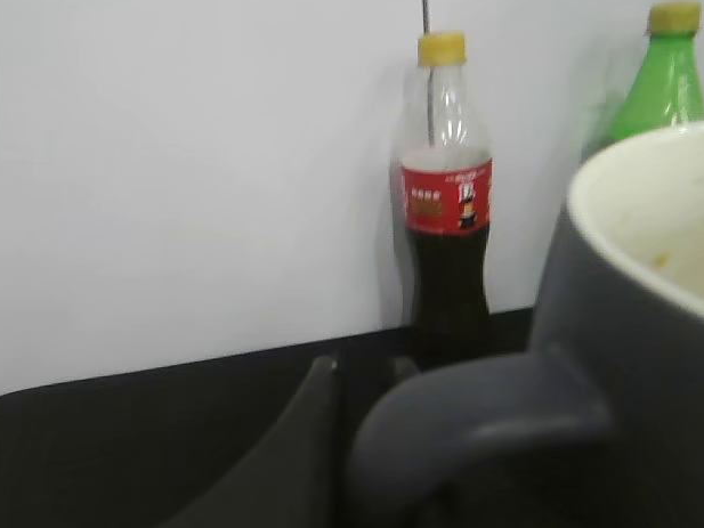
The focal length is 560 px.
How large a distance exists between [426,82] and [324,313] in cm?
19.9

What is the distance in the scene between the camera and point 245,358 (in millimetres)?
451

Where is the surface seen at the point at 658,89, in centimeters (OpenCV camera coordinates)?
(19.7, -11.2, 36.0)

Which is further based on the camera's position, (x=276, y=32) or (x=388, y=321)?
(x=388, y=321)

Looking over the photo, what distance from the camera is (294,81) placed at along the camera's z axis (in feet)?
1.234

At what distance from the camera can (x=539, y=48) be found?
389 mm

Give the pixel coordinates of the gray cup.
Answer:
(647,336)

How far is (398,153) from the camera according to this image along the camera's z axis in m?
0.379

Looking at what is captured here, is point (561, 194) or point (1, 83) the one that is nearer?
point (1, 83)

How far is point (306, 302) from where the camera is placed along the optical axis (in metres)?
0.449

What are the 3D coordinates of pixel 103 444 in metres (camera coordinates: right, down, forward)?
(-0.167, 0.121, 0.383)

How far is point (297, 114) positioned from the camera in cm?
38.6

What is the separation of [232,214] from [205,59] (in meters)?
0.108

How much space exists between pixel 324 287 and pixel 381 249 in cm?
5.5

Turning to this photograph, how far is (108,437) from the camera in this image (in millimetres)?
389

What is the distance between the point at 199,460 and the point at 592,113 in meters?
0.366

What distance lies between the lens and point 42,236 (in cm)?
39.8
